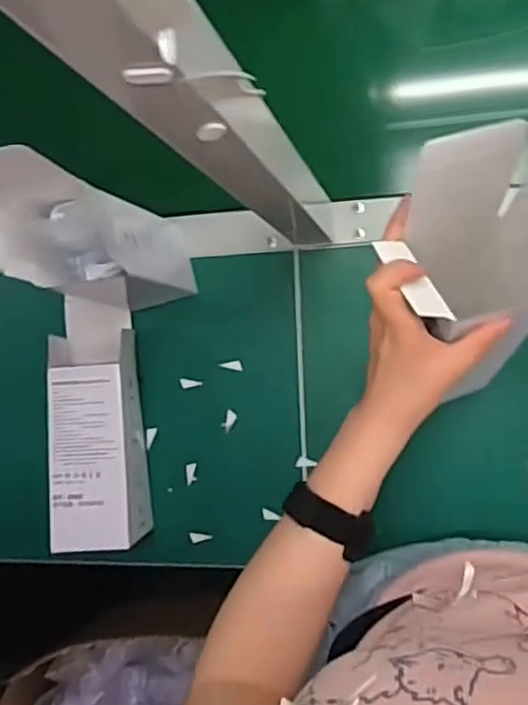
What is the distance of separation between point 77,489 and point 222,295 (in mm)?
220

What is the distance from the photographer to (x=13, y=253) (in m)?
0.48

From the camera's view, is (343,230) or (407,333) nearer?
(407,333)

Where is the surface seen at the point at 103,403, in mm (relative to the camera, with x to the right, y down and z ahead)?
(-140, 44, 592)

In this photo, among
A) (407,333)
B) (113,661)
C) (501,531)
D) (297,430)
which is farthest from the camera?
(113,661)

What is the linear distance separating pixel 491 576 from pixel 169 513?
0.34 m

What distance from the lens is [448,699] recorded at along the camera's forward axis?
0.26 m

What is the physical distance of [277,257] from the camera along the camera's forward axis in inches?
24.61

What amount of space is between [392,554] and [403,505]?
52 millimetres

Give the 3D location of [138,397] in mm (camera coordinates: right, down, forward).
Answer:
(-120, 43, 652)

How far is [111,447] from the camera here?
0.59 meters

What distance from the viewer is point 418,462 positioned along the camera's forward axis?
1.940 feet

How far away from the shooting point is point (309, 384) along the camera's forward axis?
62.0 cm

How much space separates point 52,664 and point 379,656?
3.199 feet

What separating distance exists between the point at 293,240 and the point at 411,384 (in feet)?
0.80

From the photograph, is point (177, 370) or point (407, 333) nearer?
point (407, 333)

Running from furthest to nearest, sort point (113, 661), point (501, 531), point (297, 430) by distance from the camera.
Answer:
point (113, 661) > point (297, 430) > point (501, 531)

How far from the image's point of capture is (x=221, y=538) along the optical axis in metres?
0.64

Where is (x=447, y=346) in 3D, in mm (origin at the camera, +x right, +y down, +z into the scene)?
(119, -5, 416)

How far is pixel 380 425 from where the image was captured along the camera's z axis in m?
0.43

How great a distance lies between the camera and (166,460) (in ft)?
2.14

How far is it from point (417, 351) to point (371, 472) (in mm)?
88

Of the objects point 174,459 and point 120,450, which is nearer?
point 120,450
